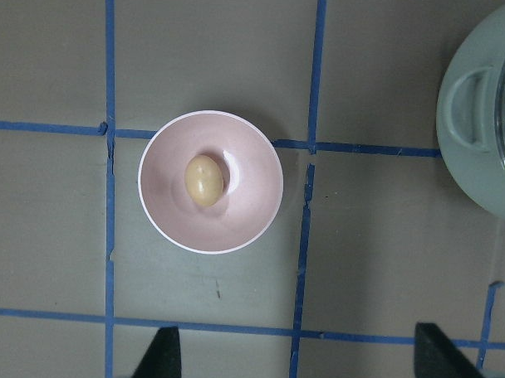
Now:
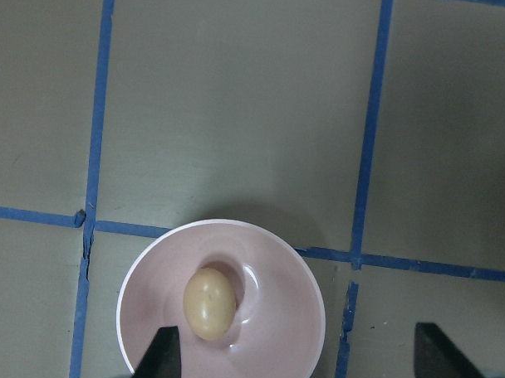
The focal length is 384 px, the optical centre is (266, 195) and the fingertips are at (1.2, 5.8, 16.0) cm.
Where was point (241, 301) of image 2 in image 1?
[228, 182]
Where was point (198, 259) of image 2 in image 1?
[194, 151]
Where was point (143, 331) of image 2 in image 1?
[158, 200]
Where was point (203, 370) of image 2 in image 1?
[202, 229]
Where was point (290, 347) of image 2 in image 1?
[262, 207]
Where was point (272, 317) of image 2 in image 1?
[251, 191]
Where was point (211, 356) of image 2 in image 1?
[208, 221]
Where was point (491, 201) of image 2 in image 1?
[411, 95]
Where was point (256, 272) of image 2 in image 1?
[237, 159]
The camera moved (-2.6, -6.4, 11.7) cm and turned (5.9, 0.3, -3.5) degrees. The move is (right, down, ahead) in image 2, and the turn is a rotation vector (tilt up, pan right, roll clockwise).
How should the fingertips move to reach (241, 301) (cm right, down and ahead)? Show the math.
Same point in image 1: (228, 182)
Lens distortion: small
Corrected for the turn = (228, 182) rotated by (-5.9, -0.3, 3.5) degrees = (226, 219)
Disparity in y = 219 − 301 = -82 px
Pixels from centre = 219 − 195 = 24 px
Depth = (focal length × move down − pixels from centre × move ahead) ÷ disparity = (384 × (-6.4) − 24 × 11.7) ÷ (-82) = (-2457.6 − 280.8) ÷ (-82) = -2738.4 ÷ (-82) = 33.4 cm
Right of the camera = (x − centre x) × depth ÷ focal length = (241 − 266) × 33.4 ÷ 384 = -2.2 cm
Down from the camera = (y − centre y) × depth ÷ focal length = (301 − 195) × 33.4 ÷ 384 = 9.2 cm
From the fingertips = (right, down, depth) − fingertips = (-2.2, 9.2, 33.4) − (1.2, 5.8, 16.0) = (-3.4, 3.4, 17.4) cm
Between the fingers? no
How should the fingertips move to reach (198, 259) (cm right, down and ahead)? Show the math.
Same point in image 1: (194, 151)
Lens distortion: small
Corrected for the turn = (194, 151) rotated by (-5.9, -0.3, 3.5) degrees = (194, 186)
Disparity in y = 186 − 259 = -73 px
Pixels from centre = 186 − 195 = -9 px
Depth = (focal length × move down − pixels from centre × move ahead) ÷ disparity = (384 × (-6.4) − (-9) × 11.7) ÷ (-73) = (-2457.6 − (-105.3)) ÷ (-73) = -2352.3 ÷ (-73) = 32.2 cm
Right of the camera = (x − centre x) × depth ÷ focal length = (198 − 266) × 32.2 ÷ 384 = -5.7 cm
Down from the camera = (y − centre y) × depth ÷ focal length = (259 − 195) × 32.2 ÷ 384 = 5.4 cm
From the fingertips = (right, down, depth) − fingertips = (-5.7, 5.4, 32.2) − (1.2, 5.8, 16.0) = (-6.9, -0.4, 16.2) cm
Between the fingers? no
